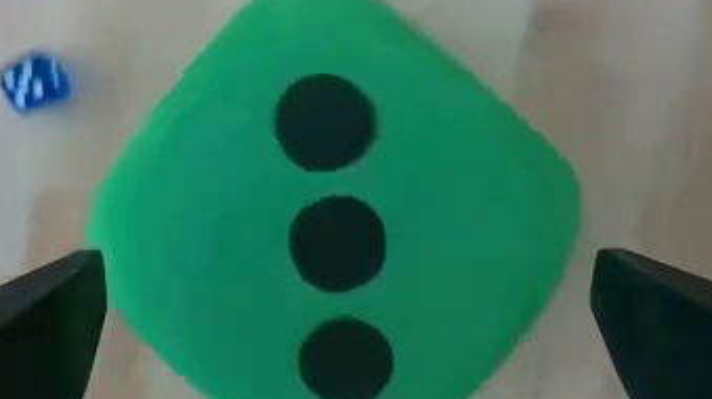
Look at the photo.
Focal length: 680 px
Input: I'm curious how wide the green die is. [cm]
Output: approximately 7.4 cm
